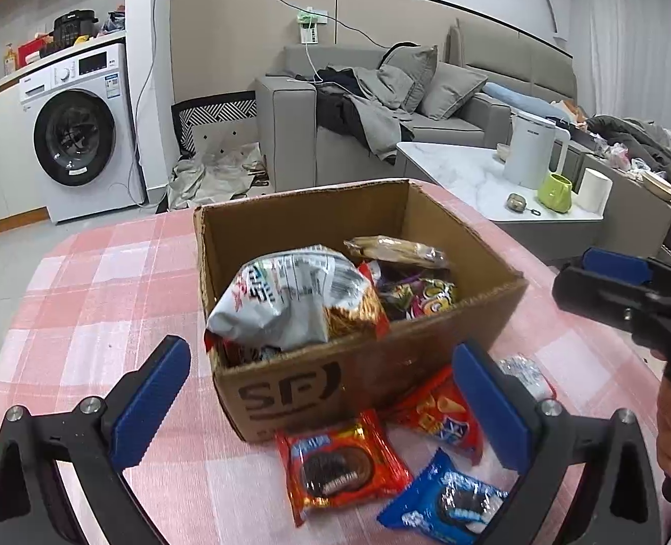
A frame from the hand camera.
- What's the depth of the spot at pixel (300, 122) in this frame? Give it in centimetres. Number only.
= 145.9
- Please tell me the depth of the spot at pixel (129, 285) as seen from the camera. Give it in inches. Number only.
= 14.2
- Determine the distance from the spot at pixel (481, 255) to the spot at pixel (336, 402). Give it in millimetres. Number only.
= 174
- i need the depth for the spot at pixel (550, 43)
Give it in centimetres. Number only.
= 209.4
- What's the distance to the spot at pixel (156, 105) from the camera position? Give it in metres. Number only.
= 1.374
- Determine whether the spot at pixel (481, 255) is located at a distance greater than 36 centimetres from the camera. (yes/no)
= No.
